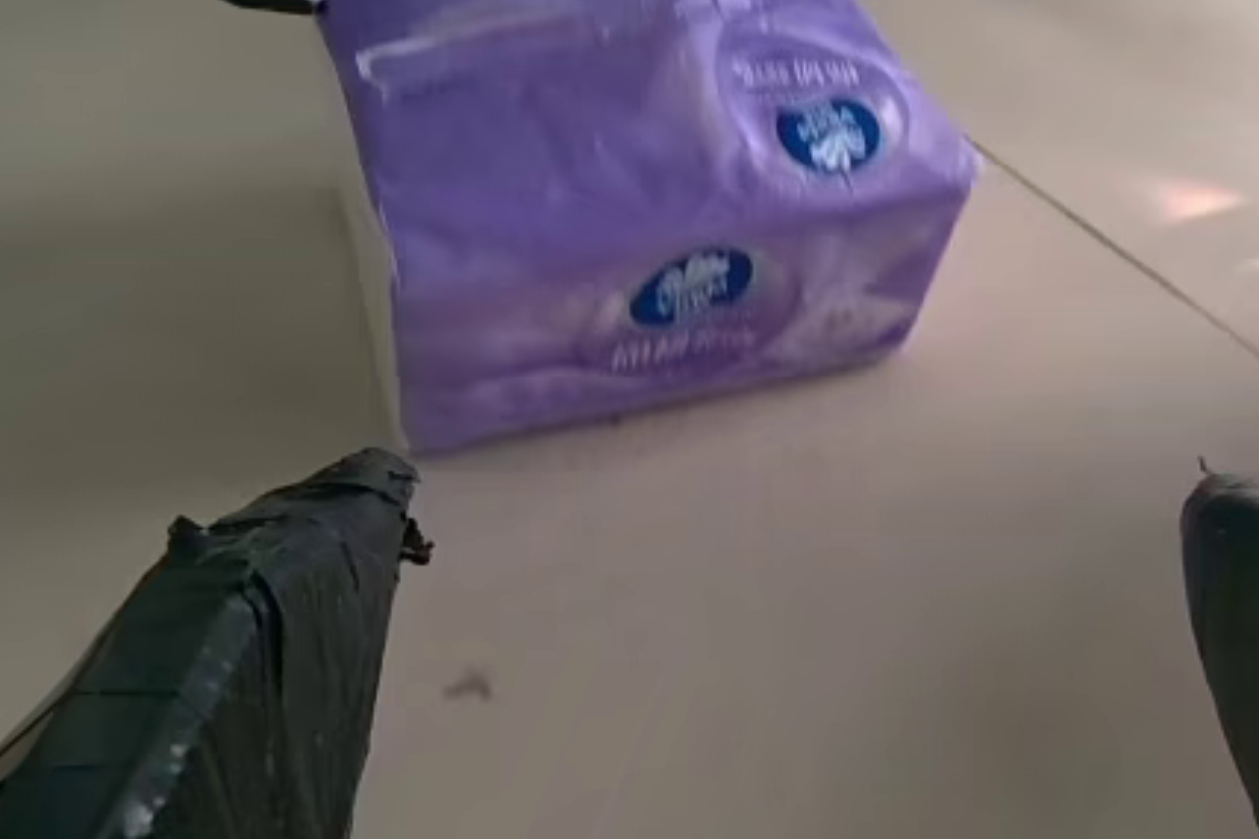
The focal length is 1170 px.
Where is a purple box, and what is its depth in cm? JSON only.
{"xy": [660, 172], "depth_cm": 22.5}
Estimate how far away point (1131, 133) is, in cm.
35.2
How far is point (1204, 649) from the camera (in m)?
0.10
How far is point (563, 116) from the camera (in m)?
0.23
